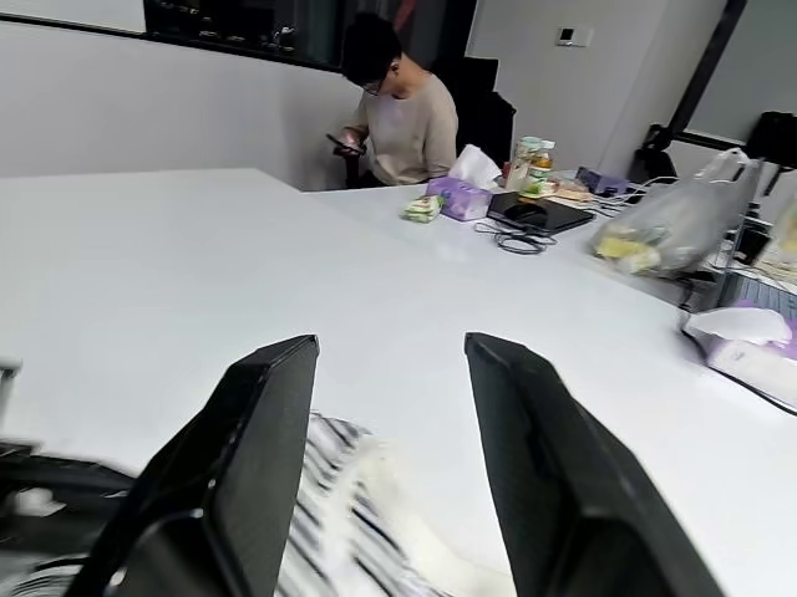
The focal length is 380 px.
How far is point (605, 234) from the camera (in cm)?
79.7
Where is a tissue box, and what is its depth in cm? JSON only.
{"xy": [466, 204], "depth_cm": 83.8}
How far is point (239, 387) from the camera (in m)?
0.068
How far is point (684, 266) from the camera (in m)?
0.734
